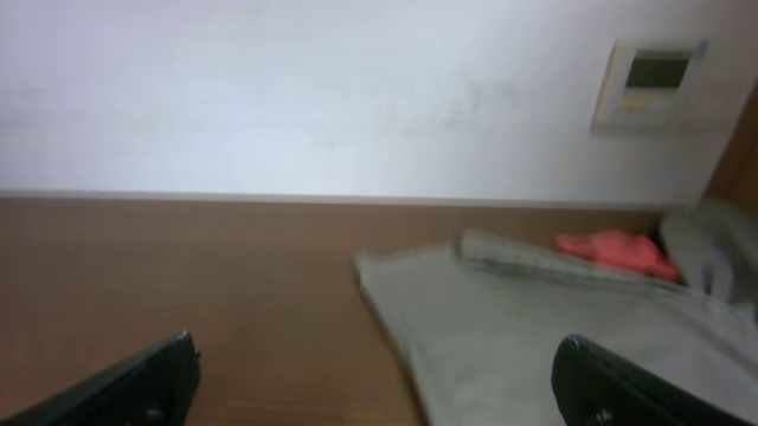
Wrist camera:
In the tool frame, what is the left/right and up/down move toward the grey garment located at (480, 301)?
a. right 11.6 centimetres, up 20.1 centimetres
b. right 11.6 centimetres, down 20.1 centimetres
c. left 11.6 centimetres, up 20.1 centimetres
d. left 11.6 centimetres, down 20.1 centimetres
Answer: b
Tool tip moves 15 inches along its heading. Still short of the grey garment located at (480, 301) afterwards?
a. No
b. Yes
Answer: a
